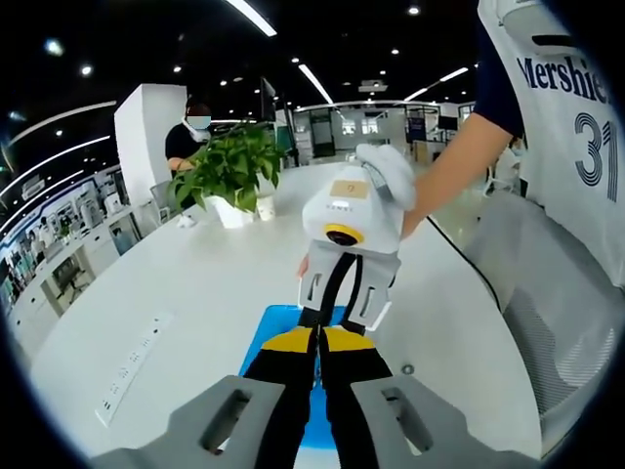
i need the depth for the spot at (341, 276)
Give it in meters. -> around 0.185 meters
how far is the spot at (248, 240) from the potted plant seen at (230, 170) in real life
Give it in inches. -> around 8.0 inches
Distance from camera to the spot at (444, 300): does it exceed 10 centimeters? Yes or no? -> yes
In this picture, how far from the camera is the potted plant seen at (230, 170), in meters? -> around 0.512 meters
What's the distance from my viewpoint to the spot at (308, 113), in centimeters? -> around 503.5 centimeters
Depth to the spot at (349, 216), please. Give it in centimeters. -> around 12.6 centimeters
